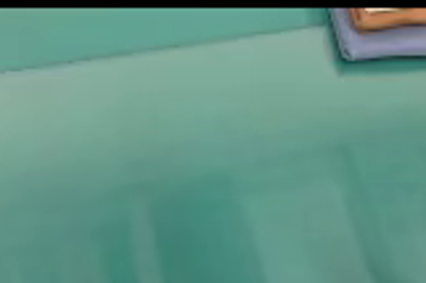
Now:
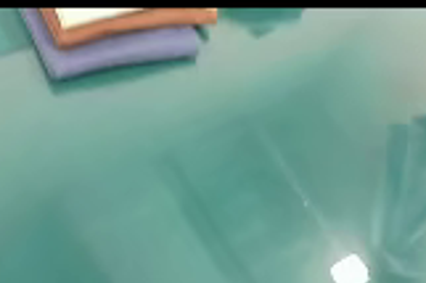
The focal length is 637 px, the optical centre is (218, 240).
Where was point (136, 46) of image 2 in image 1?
out of view
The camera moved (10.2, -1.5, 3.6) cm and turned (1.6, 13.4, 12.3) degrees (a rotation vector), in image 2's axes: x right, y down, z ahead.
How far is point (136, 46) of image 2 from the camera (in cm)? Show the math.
Same point in image 1: out of view, so can't triangulate
Depth ≈ 68.3 cm
